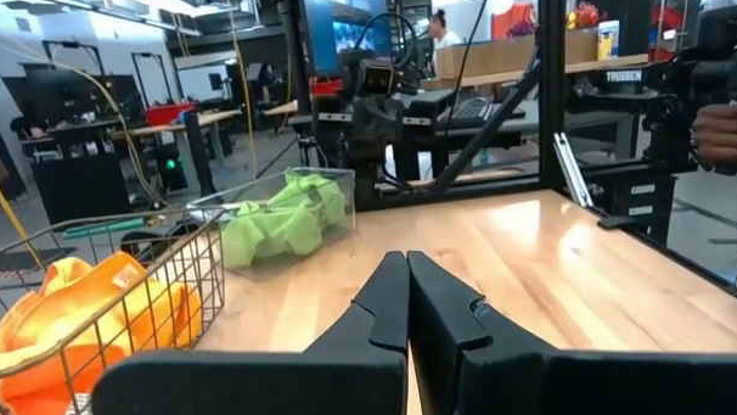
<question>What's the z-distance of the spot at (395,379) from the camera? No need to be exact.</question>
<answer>~4 centimeters</answer>
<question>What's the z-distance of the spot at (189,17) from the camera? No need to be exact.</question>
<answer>~523 centimeters</answer>
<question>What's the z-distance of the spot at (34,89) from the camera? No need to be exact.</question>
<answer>~393 centimeters</answer>
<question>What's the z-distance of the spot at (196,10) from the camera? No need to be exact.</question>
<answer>~516 centimeters</answer>
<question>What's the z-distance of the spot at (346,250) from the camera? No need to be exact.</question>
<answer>~62 centimeters</answer>
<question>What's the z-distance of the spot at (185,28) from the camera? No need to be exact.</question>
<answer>~523 centimeters</answer>
